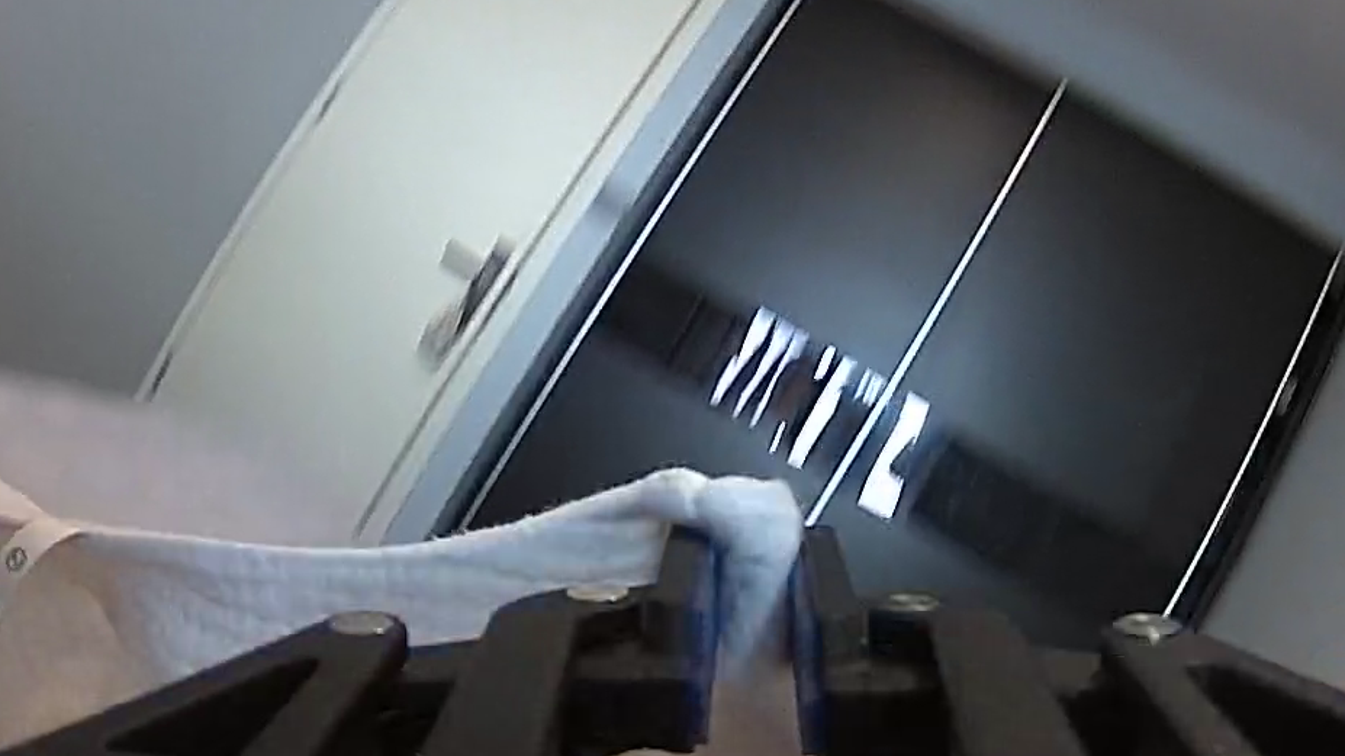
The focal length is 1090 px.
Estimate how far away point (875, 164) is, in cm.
283.3
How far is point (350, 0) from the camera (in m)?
2.77
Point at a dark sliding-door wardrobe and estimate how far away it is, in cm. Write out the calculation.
Position in the image: (1022, 348)
Opposite edges: (627, 235), (1235, 547)
Apparent size = sqrt((1235 - 627)^2 + (547 - 235)^2) = 683 px
Physical size: about 179.1 cm
Distance from the camera = focal length * physical size / apparent size = 1090 * 179.1 / 683 = 285.8 cm
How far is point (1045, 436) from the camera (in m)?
2.66
